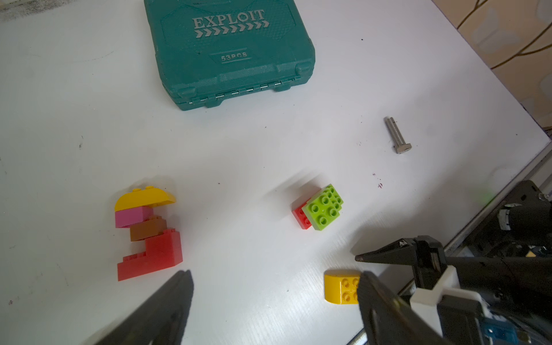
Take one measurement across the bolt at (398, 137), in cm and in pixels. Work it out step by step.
Real size ≈ 6.8 cm
Opposite edges: (387, 116), (405, 151)
Size in the image = √((405 - 387)² + (151 - 116)²) = 39 px
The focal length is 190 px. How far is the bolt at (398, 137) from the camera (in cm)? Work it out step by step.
Distance from the camera = focal length × real size / size in the image = 190 × 6.8 / 39 = 33.1 cm
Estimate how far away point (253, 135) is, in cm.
32.0
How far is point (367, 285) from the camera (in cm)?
8.5
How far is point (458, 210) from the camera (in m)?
0.34
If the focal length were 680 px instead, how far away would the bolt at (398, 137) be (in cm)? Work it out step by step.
Distance from the camera = focal length × real size / size in the image = 680 × 6.8 / 39 = 118.6 cm
